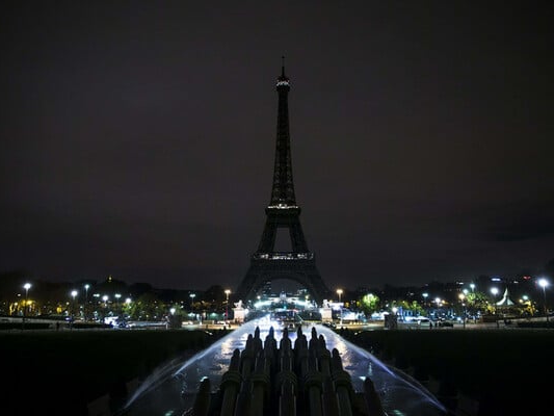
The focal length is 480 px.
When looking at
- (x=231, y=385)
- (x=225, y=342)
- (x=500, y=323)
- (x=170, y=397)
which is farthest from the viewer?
(x=500, y=323)

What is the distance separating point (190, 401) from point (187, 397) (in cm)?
68

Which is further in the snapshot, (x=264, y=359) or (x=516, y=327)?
(x=516, y=327)

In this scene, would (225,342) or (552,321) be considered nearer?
(225,342)

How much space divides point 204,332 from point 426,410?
34.2 metres

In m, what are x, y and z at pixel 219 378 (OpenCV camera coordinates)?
(-2.18, 6.52, 18.50)

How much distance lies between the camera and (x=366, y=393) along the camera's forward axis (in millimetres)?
8811

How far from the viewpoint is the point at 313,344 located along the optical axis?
14506mm

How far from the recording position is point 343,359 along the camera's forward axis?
79.9 feet

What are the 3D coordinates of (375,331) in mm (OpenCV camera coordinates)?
(9432, 11805, 45986)

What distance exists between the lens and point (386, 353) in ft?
81.3

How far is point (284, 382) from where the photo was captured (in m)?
10.0

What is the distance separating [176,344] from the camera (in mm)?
30522

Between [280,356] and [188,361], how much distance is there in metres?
10.8

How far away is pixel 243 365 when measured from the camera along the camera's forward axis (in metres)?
12.7

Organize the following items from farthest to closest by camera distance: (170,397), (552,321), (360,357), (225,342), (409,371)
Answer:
(552,321) > (225,342) > (360,357) > (409,371) > (170,397)

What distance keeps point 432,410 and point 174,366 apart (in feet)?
42.3

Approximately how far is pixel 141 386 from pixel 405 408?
8712 mm

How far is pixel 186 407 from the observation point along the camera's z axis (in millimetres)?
13492

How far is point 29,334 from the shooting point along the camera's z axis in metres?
40.8

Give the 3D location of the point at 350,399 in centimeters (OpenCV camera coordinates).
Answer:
(151, 392, 983)

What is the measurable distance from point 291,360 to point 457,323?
59.4 metres

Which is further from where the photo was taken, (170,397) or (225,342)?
(225,342)
